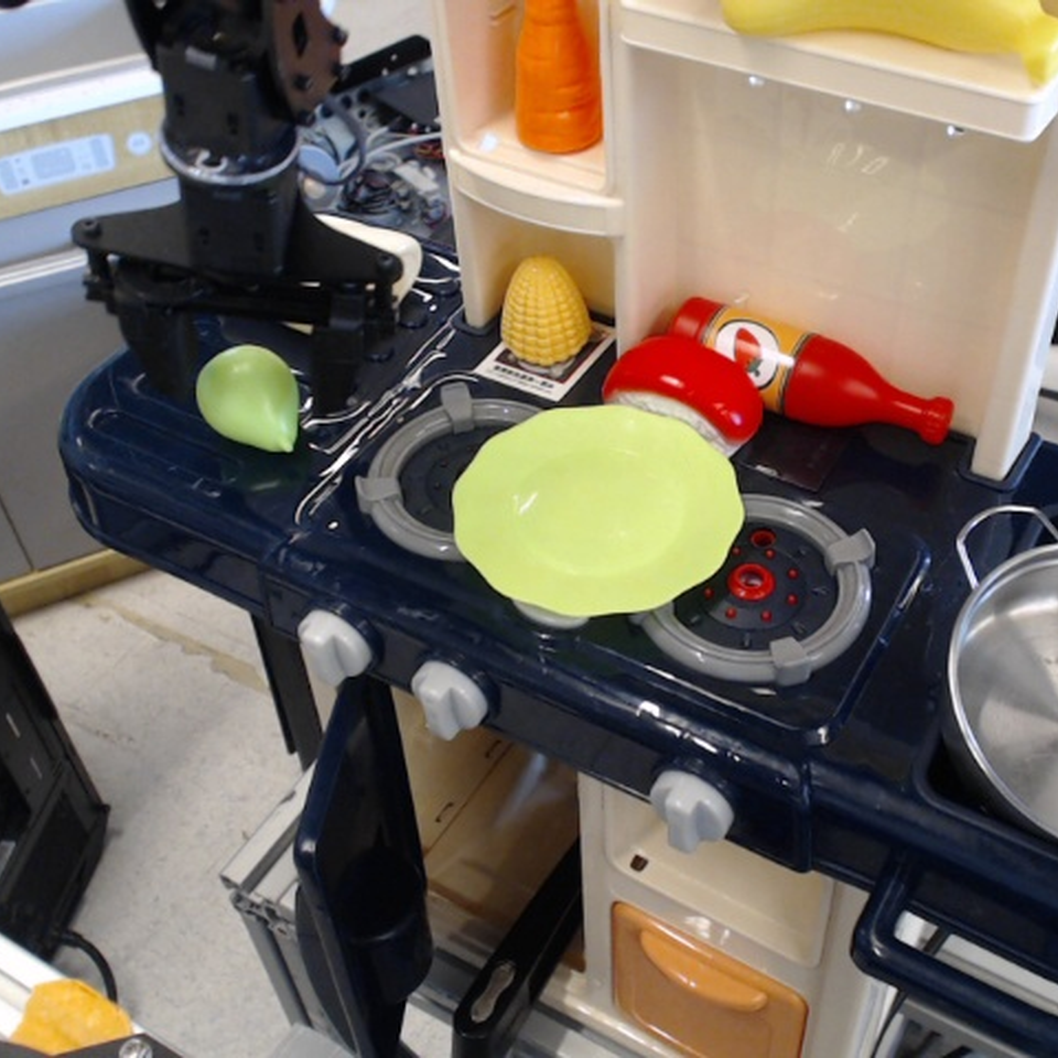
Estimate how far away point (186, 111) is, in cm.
38.3
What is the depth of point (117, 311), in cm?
43.8
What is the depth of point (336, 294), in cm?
44.7
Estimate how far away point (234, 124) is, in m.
0.381
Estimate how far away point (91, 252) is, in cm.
43.3
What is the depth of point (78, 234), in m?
0.425
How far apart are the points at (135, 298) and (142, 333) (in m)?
0.015
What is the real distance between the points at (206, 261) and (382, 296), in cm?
5.7
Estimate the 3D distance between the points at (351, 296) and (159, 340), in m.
0.066
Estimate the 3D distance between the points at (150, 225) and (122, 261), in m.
0.015
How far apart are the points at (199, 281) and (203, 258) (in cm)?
2.5
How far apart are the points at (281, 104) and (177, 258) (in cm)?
7.5
